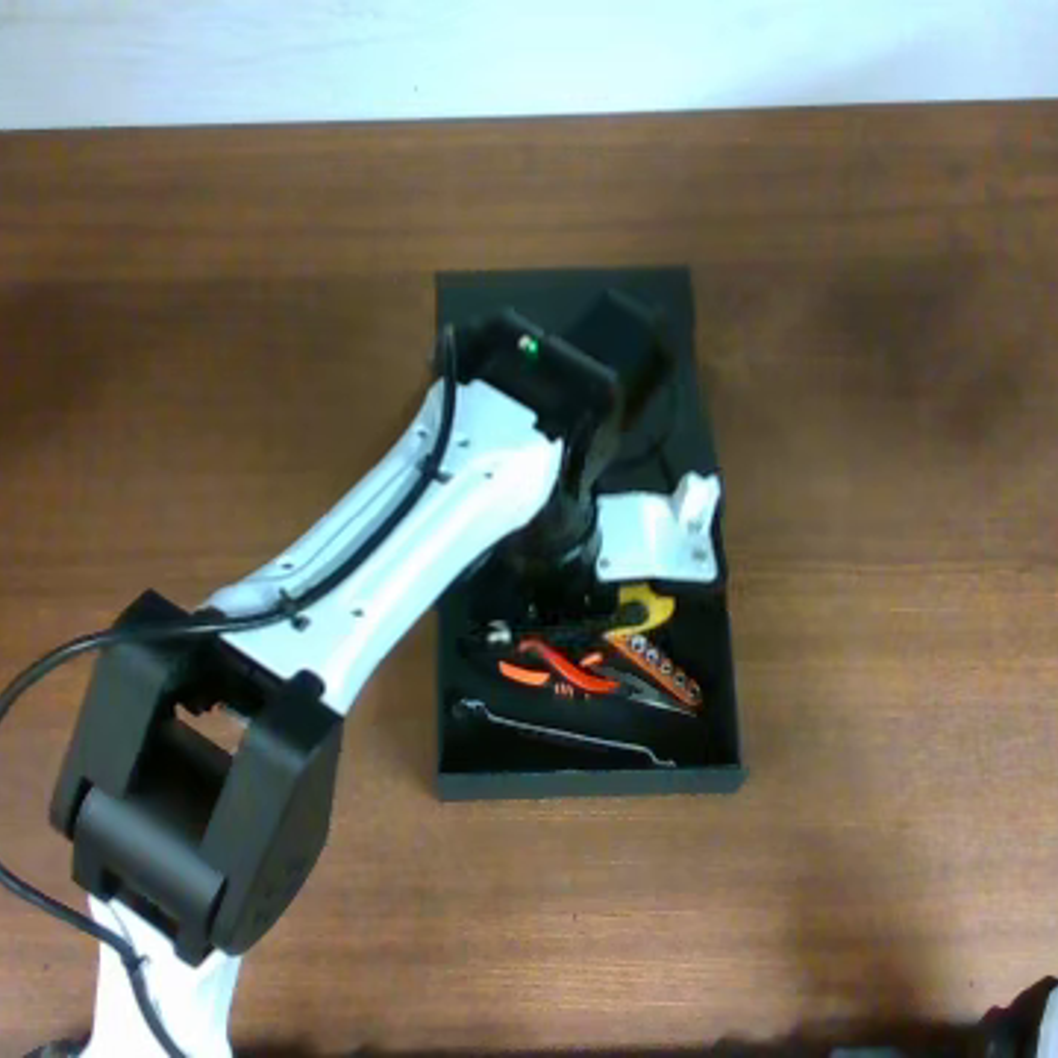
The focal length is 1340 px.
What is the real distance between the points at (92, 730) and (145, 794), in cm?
3.3
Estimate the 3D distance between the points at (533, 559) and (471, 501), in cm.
17.4
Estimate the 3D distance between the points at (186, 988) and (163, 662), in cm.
16.8
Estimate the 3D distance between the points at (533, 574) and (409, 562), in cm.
21.7
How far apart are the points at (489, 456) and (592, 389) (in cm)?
6.6
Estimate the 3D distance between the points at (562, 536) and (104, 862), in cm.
29.2
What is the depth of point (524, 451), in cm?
57.5
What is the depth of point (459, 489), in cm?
55.6
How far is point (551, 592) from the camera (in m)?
0.753
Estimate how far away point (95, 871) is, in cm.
52.6
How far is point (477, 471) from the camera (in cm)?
56.4
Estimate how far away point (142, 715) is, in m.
0.486
